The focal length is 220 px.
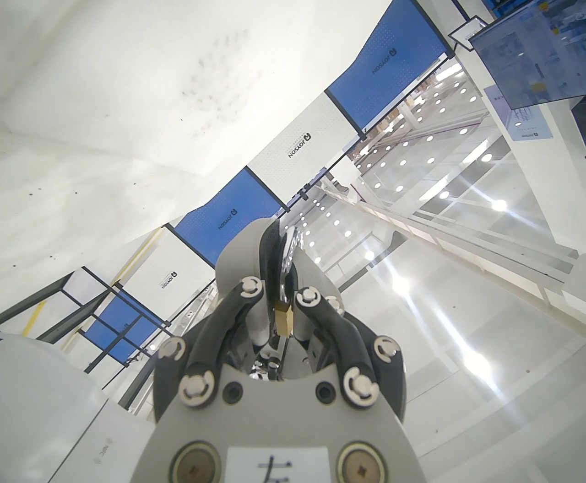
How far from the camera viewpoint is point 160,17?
0.09m

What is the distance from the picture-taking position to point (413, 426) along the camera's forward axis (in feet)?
20.22

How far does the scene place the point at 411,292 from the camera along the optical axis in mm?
6947

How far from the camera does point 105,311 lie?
181.08 inches

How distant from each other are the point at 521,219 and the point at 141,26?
23.435 ft

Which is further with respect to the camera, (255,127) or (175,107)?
(255,127)

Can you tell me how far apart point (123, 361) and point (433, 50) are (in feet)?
28.49

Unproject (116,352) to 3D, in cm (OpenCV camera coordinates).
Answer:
(-424.4, 273.6, 525.1)

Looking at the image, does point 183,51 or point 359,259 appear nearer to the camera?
point 183,51

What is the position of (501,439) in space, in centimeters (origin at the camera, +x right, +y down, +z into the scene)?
(526.8, 478.9, 459.0)

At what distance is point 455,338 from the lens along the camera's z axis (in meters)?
5.91

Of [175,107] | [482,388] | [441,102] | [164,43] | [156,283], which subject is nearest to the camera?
[164,43]

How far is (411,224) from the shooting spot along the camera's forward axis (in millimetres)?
6622

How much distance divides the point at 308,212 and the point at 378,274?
11.912 feet

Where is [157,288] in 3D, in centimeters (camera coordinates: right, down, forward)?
(-260.4, 92.5, 439.0)

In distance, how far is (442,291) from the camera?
6.38m

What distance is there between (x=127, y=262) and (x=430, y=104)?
9811 millimetres

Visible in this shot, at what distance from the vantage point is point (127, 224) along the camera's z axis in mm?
301

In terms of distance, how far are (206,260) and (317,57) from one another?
3.84 m

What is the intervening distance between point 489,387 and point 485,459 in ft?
5.94

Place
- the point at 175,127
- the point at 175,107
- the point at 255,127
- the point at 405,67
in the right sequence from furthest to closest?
the point at 405,67 > the point at 255,127 > the point at 175,127 > the point at 175,107

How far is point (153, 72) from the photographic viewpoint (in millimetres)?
111

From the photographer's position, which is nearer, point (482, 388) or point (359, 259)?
point (482, 388)
